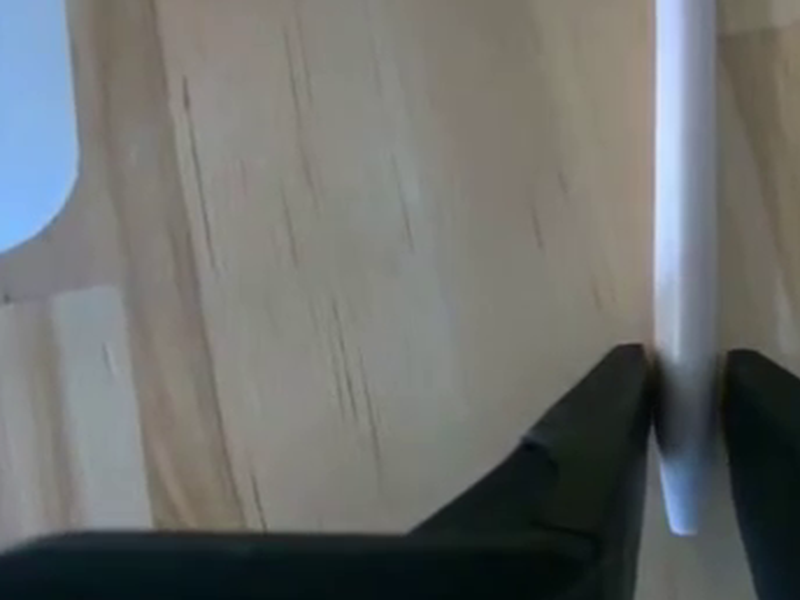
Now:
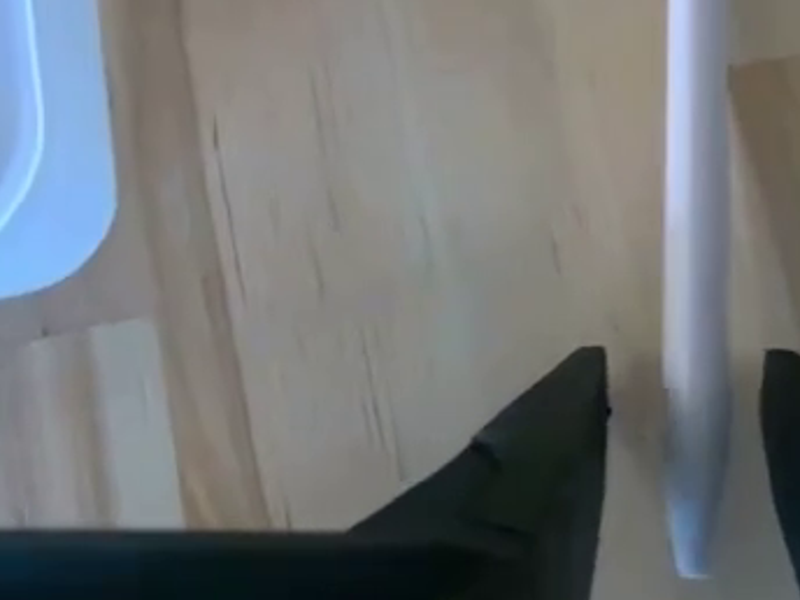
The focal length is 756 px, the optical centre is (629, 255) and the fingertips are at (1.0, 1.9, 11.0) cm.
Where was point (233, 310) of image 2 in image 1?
[202, 279]
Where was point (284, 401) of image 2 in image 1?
[257, 369]
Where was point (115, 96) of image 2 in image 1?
[78, 49]
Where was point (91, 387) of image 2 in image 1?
[53, 357]
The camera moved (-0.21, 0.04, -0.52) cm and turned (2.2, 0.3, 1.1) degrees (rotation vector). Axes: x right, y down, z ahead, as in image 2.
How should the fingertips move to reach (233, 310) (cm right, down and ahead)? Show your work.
Match in image 1: (202, 279)
Lens distortion: small
Without the rotation = (202, 279) rotated by (-2.2, -0.3, -1.1) degrees = (197, 317)
Disparity in x = 197 - 233 = -36 px
Pixels from centre = 197 - 629 = -432 px
Depth = (focal length · move right - pixels from centre · move ahead) / disparity = (756 · (-0.21) - (-432) · (-0.52)) / (-36) = (-158.76 - 224.64) / (-36) = -383.4 / (-36) = 10.6 cm
Right of the camera = (x - centre x) · depth / focal length = (233 - 629) · 10.6 / 756 = -5.6 cm
Down from the camera = (y - centre y) · depth / focal length = (310 - 255) · 10.6 / 756 = 0.8 cm
Offset = (right, down, depth) - fingertips = (-5.6, 0.8, 10.6) - (1.0, 1.9, 11.0) = (-6.6, -1.1, -0.4) cm
Between the fingers? no
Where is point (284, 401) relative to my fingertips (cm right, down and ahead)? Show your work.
Match in image 1: (257, 369)
Lens distortion: small
Without the rotation = (257, 369) rotated by (-2.2, -0.3, -1.1) degrees = (252, 406)
Disparity in x = 252 - 284 = -32 px
Pixels from centre = 252 - 629 = -377 px
Depth = (focal length · move right - pixels from centre · move ahead) / disparity = (756 · (-0.21) - (-377) · (-0.52)) / (-32) = (-158.76 - 196.04) / (-32) = -354.8 / (-32) = 11.1 cm
Right of the camera = (x - centre x) · depth / focal length = (284 - 629) · 11.1 / 756 = -5.1 cm
Down from the camera = (y - centre y) · depth / focal length = (401 - 255) · 11.1 / 756 = 2.1 cm
Offset = (right, down, depth) - fingertips = (-5.1, 2.1, 11.1) - (1.0, 1.9, 11.0) = (-6.1, 0.2, 0.1) cm
Between the fingers? no
